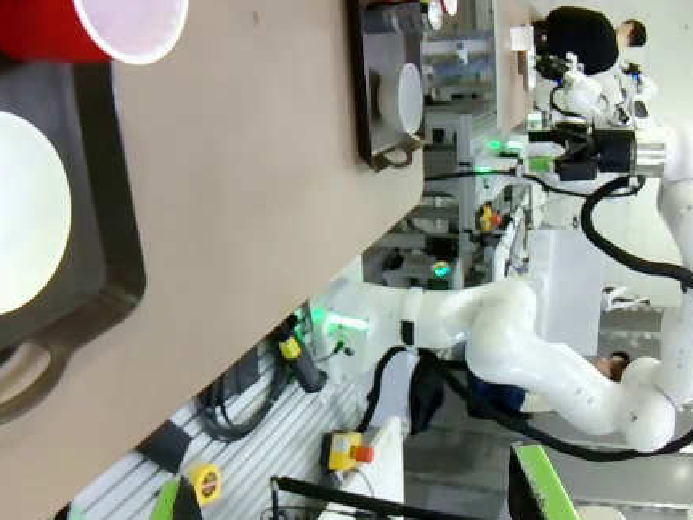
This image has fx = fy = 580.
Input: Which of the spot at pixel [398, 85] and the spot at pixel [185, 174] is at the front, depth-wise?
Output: the spot at pixel [185, 174]
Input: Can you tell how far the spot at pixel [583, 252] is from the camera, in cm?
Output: about 318.5 centimeters
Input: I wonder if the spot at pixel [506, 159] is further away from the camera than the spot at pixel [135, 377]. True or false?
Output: true
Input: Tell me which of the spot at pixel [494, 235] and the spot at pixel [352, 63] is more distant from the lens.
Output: the spot at pixel [494, 235]
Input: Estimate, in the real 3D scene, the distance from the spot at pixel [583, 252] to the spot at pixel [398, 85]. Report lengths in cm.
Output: about 251.0 centimeters
